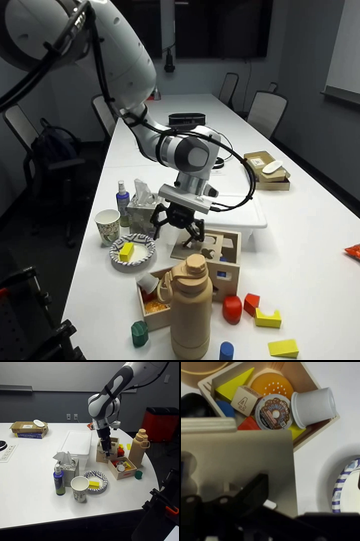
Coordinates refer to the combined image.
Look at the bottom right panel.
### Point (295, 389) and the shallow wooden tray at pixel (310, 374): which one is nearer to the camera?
shallow wooden tray at pixel (310, 374)

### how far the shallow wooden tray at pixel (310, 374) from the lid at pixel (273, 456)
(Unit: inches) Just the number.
5.8

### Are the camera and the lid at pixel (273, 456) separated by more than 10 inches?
No.

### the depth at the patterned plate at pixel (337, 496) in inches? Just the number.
10.6

